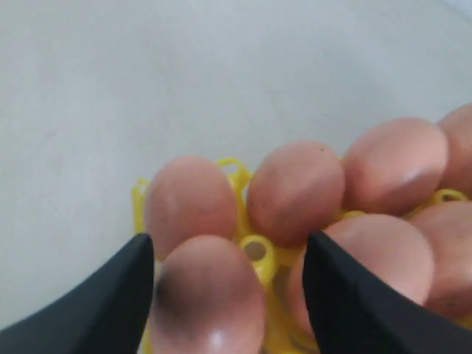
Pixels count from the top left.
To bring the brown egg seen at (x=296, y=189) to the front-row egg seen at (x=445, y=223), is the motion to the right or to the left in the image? right
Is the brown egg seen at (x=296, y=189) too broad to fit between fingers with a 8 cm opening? No
